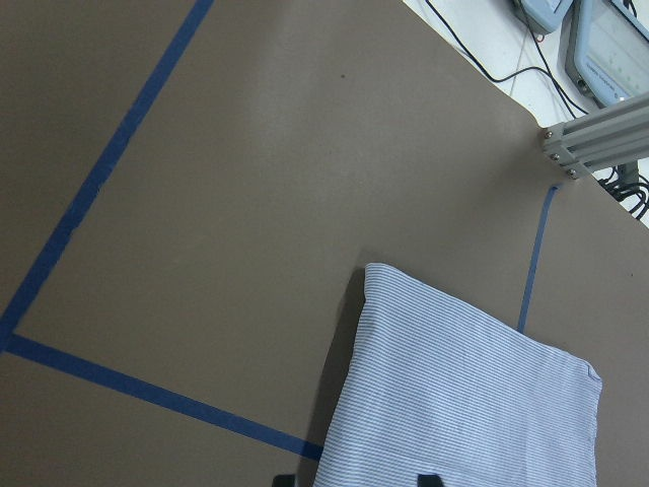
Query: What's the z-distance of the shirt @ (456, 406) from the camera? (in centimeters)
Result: Looks like 41.1 centimeters.
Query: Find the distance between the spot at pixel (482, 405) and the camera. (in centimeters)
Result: Estimated at 42.8 centimeters.
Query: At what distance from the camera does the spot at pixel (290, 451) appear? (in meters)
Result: Maybe 0.328 meters.
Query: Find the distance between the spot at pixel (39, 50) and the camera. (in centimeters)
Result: I'd estimate 28.1 centimeters.
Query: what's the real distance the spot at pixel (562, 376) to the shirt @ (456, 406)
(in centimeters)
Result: 15.7 centimeters or so.
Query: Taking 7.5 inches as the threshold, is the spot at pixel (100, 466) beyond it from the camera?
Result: yep
